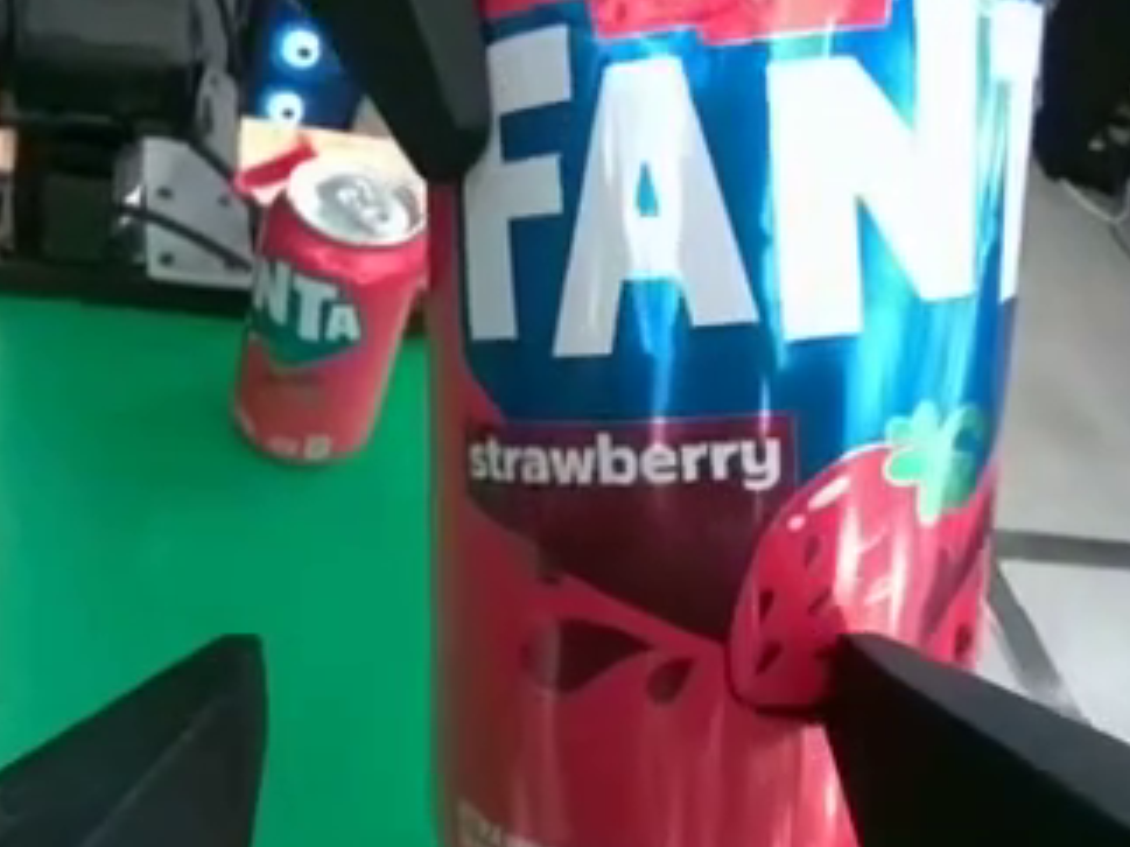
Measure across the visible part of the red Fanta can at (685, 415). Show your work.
Physical size: about 5.6 cm
Opposite edges: (434, 392), (991, 445)
Size in pixels = sqrt((991 - 434)^2 + (445 - 392)^2) = 560 px
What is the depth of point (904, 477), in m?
0.106
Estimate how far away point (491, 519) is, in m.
0.115
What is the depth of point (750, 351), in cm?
10.2
